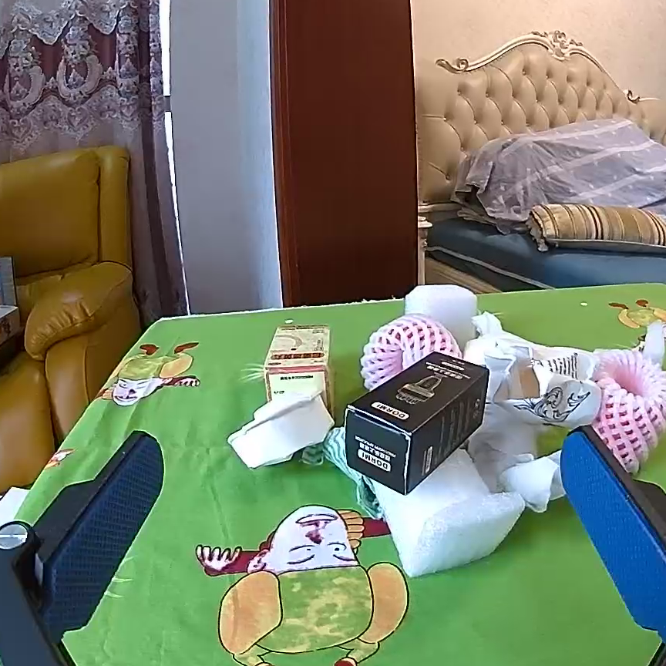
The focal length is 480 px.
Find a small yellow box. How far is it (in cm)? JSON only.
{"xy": [297, 367], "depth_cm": 36.3}
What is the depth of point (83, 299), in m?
0.957
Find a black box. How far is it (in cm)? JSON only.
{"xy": [416, 421], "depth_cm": 21.8}
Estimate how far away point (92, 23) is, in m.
1.406
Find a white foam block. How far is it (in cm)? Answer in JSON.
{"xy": [449, 525], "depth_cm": 20.7}
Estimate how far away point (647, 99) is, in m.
2.570
